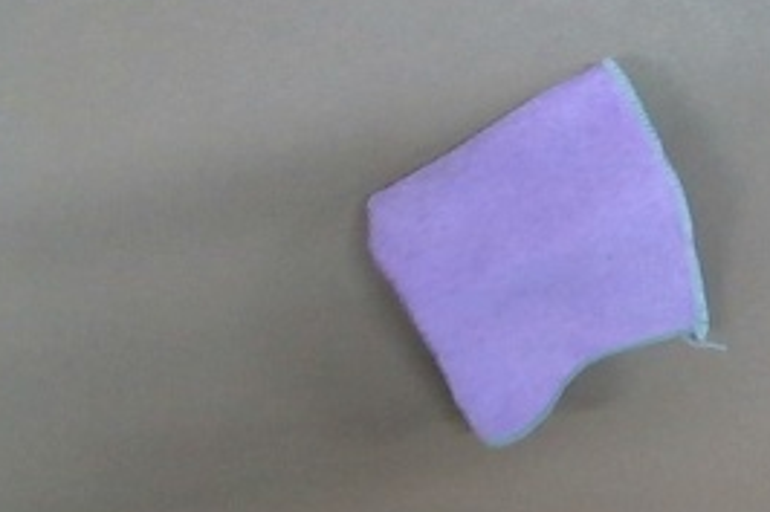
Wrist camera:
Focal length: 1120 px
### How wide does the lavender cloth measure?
It measures about 0.12 m.

